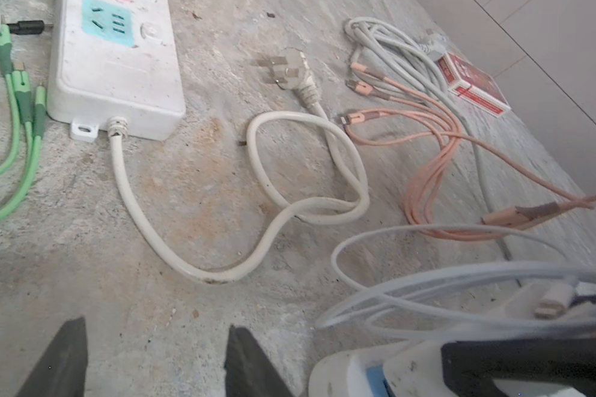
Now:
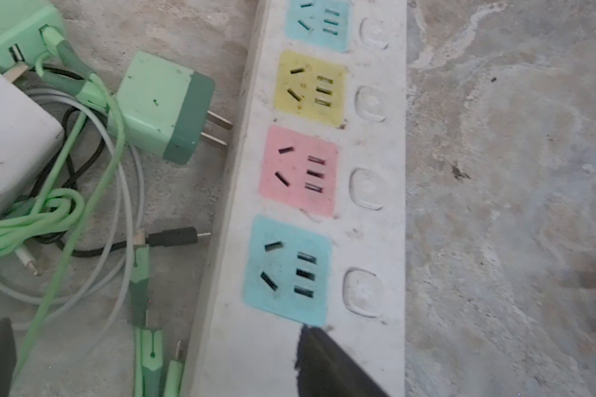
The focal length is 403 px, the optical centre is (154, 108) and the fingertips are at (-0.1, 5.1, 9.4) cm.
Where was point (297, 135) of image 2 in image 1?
out of view
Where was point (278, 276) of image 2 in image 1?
[102, 23]
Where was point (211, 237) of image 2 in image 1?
[54, 17]
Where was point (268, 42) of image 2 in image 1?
out of view
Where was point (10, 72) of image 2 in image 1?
out of view
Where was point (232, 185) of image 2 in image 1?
out of view
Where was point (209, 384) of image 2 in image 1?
[69, 65]
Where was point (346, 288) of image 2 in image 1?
[142, 30]
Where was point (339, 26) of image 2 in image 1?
out of view
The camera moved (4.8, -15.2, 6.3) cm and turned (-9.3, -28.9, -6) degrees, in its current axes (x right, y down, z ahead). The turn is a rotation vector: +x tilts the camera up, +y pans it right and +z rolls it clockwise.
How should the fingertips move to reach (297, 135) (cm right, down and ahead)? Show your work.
Match in image 1: out of view, so can't triangulate
Depth ~ 19.1 cm
Right of the camera = (x - centre x) * depth / focal length = (297 - 154) * 19.1 / 403 = 6.8 cm
Down from the camera = (y - centre y) * depth / focal length = (135 - 108) * 19.1 / 403 = 1.3 cm
Offset = (right, down, depth) - fingertips = (6.8, 1.3, 19.1) - (-0.1, 5.1, 9.4) = (6.9, -3.8, 9.7) cm
Between the fingers? no
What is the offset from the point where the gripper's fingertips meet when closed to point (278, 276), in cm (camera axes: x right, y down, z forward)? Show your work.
Match in image 1: (102, 23)
Lens distortion: small
Without the rotation = (102, 23) rotated by (9.3, 28.9, 6) degrees = (331, -53)
Shift in y = -53 - 276 = -329 px
Pixels from centre = -53 - 108 = -161 px
Depth = (focal length * move down - pixels from centre * move ahead) / shift = (403 * (-15.2) - (-161) * 6.3) / (-329) = (-6125.6 - (-1014.3)) / (-329) = -5111.3 / (-329) = 15.5 cm
Right of the camera ~ 4.8 cm
Down from the camera ~ 6.1 cm
Offset = (right, down, depth) - fingertips = (4.8, 6.1, 15.5) - (-0.1, 5.1, 9.4) = (4.9, 1.0, 6.1) cm
Between the fingers? no
